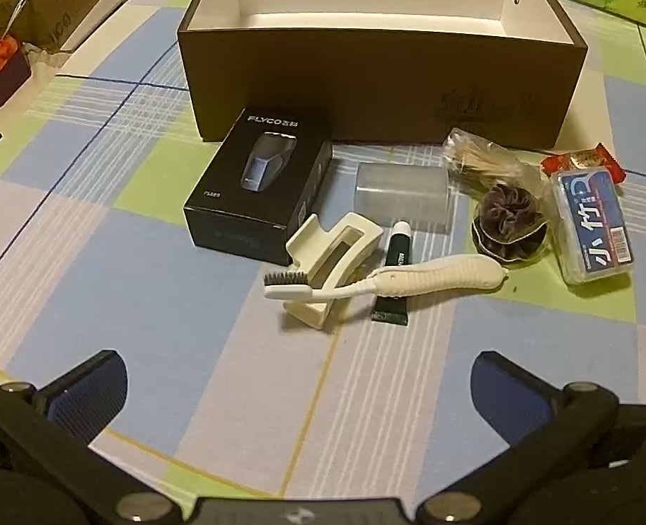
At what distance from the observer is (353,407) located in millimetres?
326

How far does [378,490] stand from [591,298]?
0.710ft

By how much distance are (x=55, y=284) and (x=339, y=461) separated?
25.4 cm

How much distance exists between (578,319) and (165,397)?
297mm

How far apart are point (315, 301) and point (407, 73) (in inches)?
8.03

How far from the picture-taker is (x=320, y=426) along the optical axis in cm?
31.8

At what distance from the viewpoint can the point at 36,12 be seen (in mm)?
1065

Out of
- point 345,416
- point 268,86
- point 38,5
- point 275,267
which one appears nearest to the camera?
point 345,416

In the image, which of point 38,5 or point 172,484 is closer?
point 172,484

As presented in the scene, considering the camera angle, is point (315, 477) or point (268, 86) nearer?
point (315, 477)

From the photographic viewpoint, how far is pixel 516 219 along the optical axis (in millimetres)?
369

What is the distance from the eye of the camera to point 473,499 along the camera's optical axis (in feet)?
0.209

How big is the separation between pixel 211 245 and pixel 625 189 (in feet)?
1.236

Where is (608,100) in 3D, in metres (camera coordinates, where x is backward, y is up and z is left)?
(-0.514, 0.176, -0.325)

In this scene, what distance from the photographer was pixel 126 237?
1.341 ft

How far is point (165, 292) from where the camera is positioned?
37.8 cm

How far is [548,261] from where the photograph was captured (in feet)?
1.285

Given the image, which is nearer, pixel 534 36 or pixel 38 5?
pixel 534 36

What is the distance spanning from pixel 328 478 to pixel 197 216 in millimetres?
203

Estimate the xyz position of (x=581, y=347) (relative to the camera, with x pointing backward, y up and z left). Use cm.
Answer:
(-34.6, -6.3, -18.6)

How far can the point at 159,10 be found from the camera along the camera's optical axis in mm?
637

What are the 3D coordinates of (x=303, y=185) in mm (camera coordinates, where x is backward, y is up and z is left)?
(-382, 56, 14)

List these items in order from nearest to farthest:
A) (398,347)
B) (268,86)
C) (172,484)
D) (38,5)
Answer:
(172,484)
(398,347)
(268,86)
(38,5)
